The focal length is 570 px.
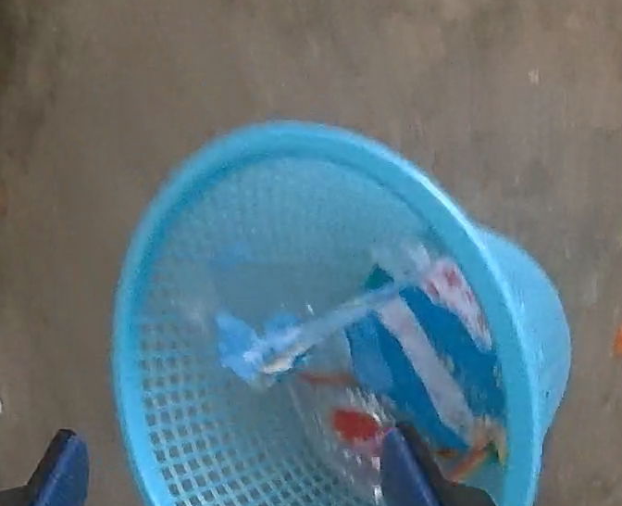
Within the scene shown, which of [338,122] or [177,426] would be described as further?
[338,122]

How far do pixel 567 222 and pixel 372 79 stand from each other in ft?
0.630

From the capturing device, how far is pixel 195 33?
1.917 feet

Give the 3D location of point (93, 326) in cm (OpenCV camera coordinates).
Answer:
(-30.1, 10.0, 74.5)

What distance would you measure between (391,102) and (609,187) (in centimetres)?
18.2

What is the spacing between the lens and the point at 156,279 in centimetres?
29.6

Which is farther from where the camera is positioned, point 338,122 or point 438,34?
point 338,122

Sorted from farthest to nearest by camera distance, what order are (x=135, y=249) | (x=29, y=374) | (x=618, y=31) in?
(x=29, y=374)
(x=618, y=31)
(x=135, y=249)

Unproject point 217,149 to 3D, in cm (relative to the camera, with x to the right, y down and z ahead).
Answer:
(-3.9, -4.4, 23.6)

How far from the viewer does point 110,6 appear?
0.703m

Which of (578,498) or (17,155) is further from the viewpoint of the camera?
(17,155)

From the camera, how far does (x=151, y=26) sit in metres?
0.641

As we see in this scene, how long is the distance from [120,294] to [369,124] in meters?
0.248

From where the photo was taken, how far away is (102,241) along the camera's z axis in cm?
71.9

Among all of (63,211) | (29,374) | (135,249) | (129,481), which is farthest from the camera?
(29,374)

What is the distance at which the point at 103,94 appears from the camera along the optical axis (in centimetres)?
71.3

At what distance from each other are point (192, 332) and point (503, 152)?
24.0 cm

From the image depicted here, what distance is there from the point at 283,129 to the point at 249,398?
0.192 meters

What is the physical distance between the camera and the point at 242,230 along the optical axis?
0.293 m

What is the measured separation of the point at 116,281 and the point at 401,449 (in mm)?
660

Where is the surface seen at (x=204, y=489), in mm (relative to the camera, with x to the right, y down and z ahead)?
(-59, 135, 303)

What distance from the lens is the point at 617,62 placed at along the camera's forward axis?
319mm

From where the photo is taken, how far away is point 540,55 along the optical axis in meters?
0.355
